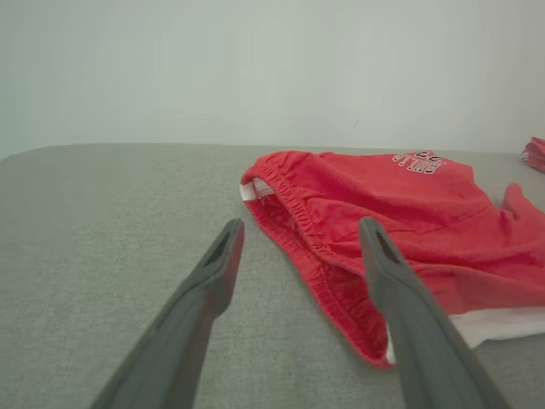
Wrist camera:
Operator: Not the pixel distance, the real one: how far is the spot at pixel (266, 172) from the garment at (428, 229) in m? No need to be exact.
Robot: 0.16
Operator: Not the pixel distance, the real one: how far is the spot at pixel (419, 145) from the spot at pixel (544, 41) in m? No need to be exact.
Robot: 0.34
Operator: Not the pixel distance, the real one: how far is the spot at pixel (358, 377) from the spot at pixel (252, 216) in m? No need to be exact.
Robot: 0.16
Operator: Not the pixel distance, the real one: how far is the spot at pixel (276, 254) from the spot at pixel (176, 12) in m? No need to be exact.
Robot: 0.51
